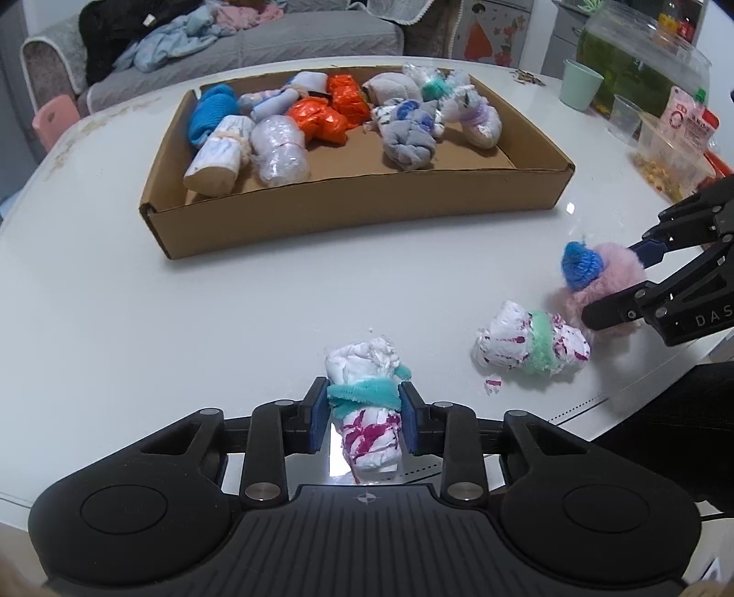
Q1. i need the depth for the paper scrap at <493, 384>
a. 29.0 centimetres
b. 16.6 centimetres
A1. b.

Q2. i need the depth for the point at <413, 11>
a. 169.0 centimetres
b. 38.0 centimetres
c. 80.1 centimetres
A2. c.

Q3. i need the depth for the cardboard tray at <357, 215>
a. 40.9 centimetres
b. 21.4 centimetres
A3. b.

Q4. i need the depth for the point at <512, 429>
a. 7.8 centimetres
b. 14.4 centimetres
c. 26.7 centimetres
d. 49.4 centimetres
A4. a.

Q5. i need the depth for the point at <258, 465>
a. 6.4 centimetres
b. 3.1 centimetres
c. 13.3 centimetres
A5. a.

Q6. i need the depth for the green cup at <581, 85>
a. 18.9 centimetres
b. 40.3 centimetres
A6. b.

